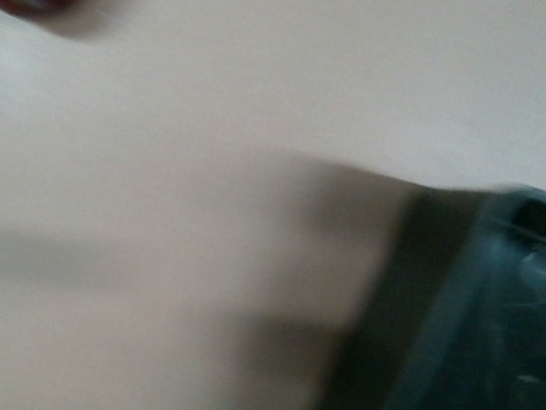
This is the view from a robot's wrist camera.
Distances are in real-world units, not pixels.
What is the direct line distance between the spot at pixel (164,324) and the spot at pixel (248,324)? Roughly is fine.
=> approximately 0.05 m
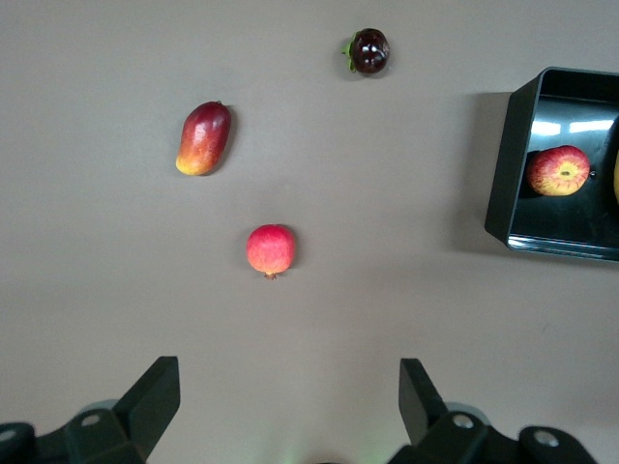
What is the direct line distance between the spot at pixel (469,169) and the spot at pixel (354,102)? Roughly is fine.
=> approximately 0.21 m
